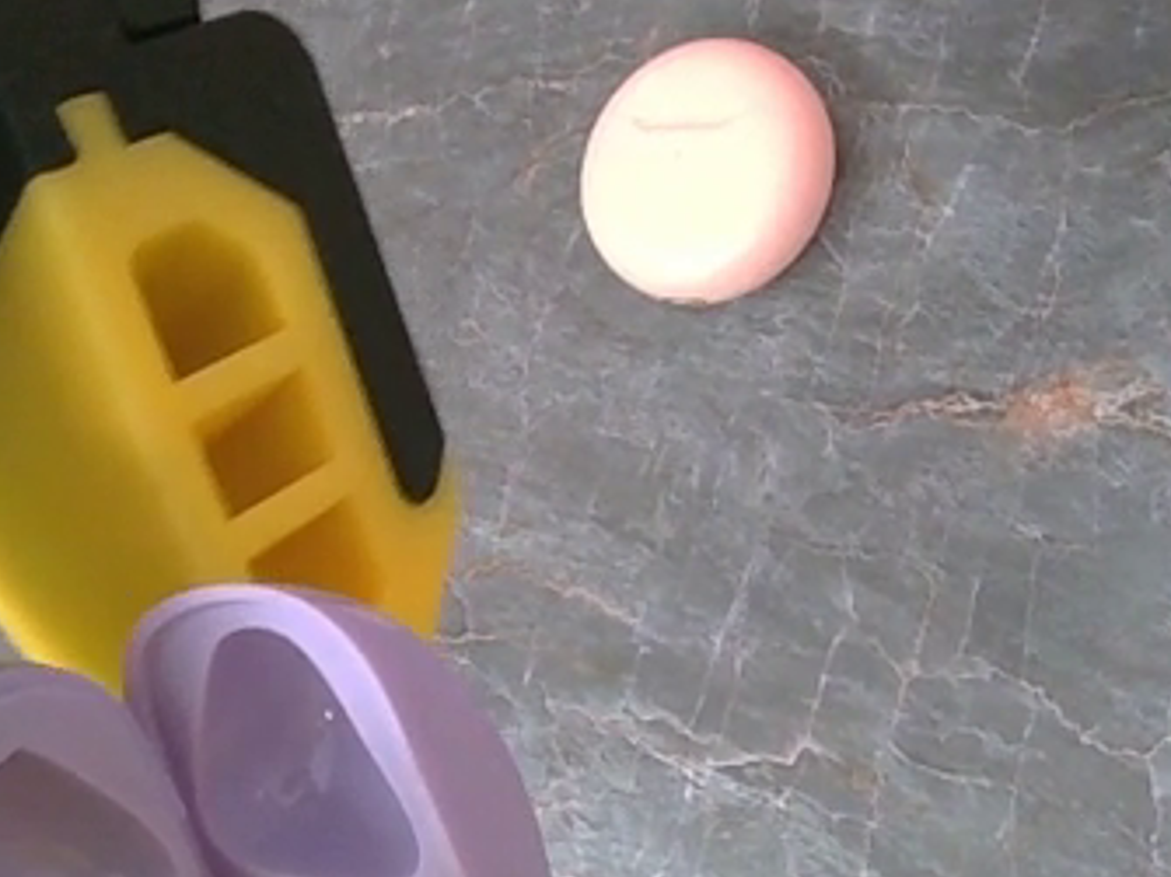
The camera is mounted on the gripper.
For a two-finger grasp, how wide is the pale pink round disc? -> I'd put it at 4.8 centimetres.
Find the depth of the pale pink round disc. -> 24.7 centimetres from the camera.
